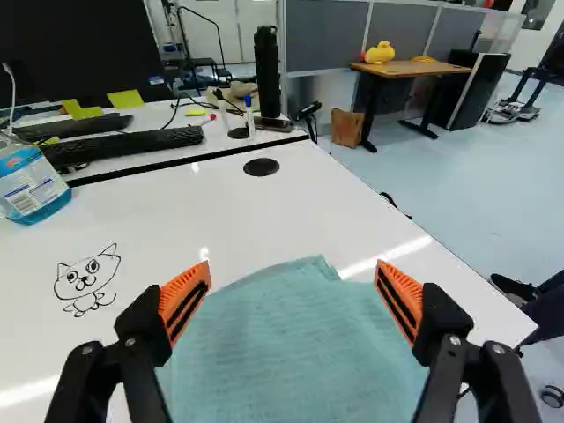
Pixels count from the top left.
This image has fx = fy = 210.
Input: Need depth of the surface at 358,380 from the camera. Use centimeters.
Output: Maybe 19.9 cm.
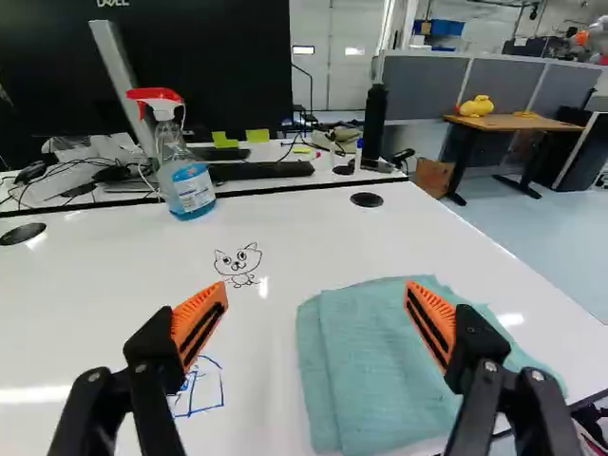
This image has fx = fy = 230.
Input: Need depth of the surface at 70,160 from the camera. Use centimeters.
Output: Maybe 62.4 cm.
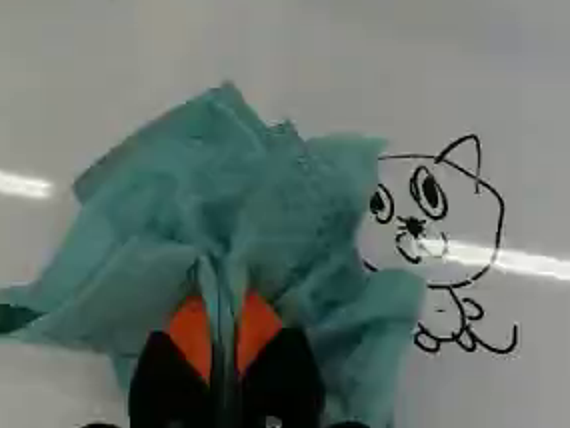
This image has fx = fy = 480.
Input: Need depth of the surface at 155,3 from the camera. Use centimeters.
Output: Maybe 29.2 cm.
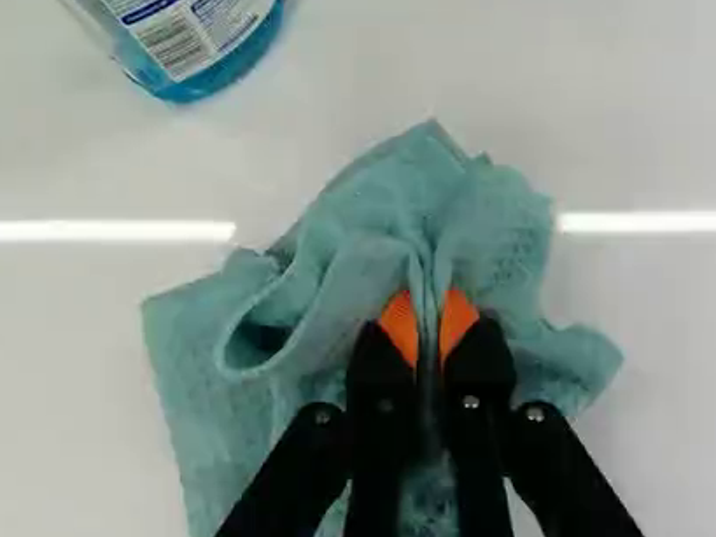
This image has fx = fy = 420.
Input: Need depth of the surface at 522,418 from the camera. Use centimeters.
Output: Maybe 11.8 cm.
